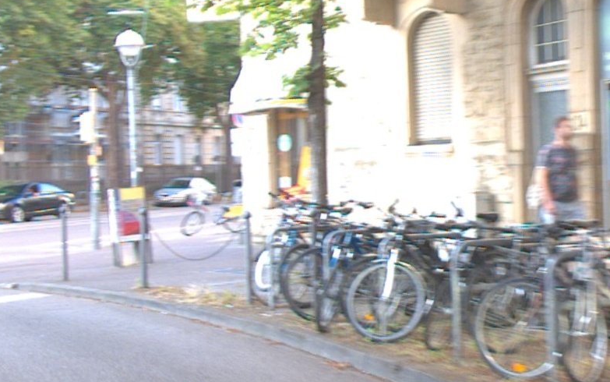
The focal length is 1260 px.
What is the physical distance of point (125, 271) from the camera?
20166 millimetres

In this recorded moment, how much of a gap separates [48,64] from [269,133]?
39.0 meters

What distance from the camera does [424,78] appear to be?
799 inches

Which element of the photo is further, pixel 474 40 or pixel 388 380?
pixel 474 40

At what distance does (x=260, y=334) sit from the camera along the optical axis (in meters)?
12.9

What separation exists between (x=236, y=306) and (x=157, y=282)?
3.81m

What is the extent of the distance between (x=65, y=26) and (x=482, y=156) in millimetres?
45259

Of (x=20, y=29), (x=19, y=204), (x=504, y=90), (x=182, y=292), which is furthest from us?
(x=20, y=29)

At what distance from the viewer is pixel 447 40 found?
780 inches

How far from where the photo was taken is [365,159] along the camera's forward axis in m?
21.3

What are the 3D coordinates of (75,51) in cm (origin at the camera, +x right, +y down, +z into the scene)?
(-1054, -615, 6024)

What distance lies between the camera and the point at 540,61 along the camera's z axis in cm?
1816

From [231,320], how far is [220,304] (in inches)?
44.2

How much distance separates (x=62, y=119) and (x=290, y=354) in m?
67.7

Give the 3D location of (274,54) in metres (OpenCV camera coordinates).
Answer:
(-0.44, -1.92, 18.86)

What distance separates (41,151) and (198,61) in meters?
13.6

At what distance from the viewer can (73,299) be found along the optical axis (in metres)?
17.1

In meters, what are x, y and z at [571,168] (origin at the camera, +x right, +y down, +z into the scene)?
(2.99, -0.23, 13.92)

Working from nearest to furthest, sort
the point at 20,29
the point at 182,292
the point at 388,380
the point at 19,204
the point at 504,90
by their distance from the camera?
the point at 388,380 < the point at 182,292 < the point at 504,90 < the point at 19,204 < the point at 20,29

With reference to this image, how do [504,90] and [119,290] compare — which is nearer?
[119,290]

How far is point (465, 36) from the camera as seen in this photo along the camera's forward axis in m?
19.1

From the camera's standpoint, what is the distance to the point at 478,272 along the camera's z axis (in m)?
9.91

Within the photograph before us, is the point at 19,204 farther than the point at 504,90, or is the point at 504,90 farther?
the point at 19,204
